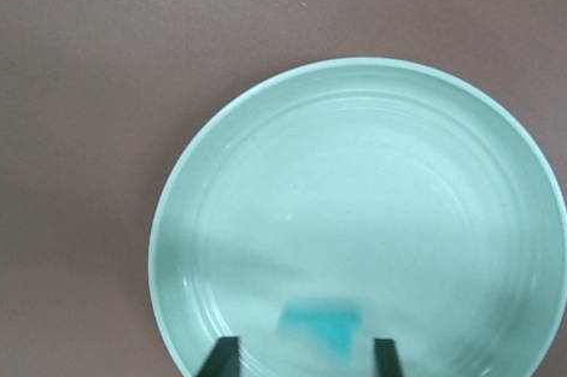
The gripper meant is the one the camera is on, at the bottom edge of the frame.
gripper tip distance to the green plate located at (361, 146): 108 millimeters.
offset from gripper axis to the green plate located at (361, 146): 22 millimeters right, then 76 millimeters up.
